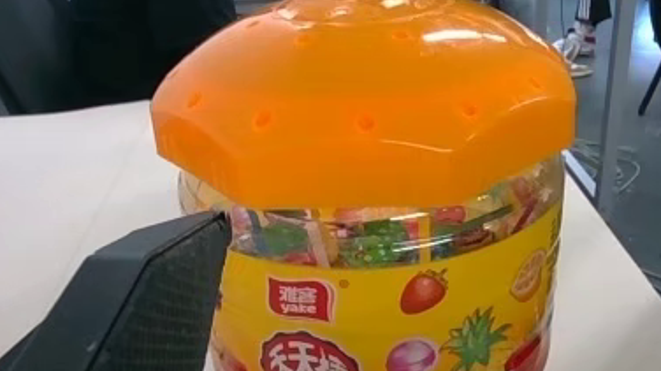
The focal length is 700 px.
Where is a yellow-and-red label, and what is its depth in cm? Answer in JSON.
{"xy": [398, 357], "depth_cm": 20.2}
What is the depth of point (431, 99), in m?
0.189
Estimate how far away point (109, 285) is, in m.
0.070
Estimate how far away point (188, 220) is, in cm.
9.4
